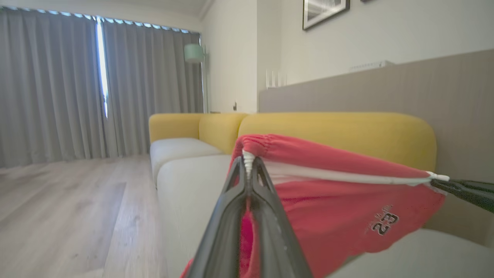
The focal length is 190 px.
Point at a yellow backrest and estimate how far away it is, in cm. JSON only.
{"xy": [390, 136], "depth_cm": 58.3}
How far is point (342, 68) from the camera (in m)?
1.285
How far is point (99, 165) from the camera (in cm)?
238.7
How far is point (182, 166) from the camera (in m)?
1.131
